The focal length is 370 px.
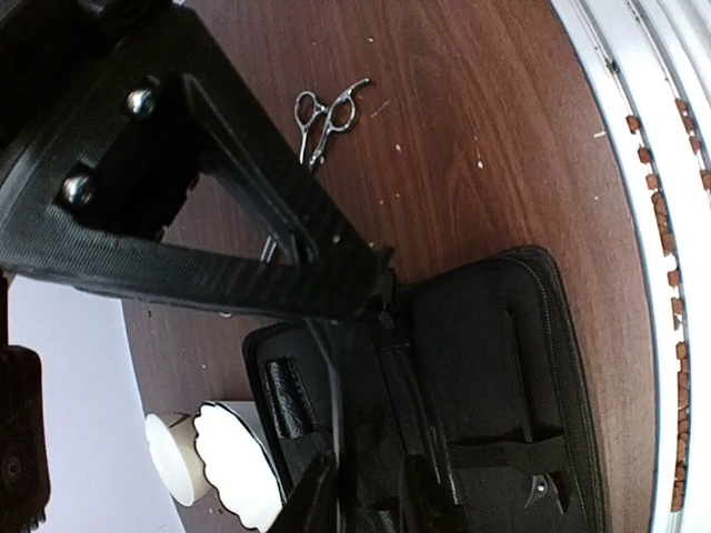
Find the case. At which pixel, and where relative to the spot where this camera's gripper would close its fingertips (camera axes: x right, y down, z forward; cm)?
(500, 366), offset (7.2, -0.5, 9.5)

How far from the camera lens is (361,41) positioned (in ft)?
0.77

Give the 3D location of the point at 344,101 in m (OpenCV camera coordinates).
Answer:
(-0.014, -0.125, 0.246)

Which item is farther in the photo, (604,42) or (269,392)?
(269,392)

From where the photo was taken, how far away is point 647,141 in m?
0.14

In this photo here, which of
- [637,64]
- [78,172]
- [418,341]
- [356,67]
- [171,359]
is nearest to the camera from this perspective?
[78,172]

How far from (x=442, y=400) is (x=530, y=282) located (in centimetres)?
8.8

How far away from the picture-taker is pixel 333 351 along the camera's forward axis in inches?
3.41

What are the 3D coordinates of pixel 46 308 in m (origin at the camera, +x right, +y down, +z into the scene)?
(-0.538, 0.051, 0.473)

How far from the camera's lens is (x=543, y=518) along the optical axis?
0.17 meters

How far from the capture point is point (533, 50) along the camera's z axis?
0.17 meters

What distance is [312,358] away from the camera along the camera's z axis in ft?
0.79

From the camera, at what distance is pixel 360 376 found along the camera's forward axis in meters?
0.24

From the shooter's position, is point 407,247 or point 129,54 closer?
point 129,54

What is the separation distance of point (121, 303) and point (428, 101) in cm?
61.9

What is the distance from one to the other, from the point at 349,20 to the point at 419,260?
0.19m

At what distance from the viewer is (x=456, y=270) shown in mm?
197

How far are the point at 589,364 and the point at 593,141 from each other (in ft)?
0.38
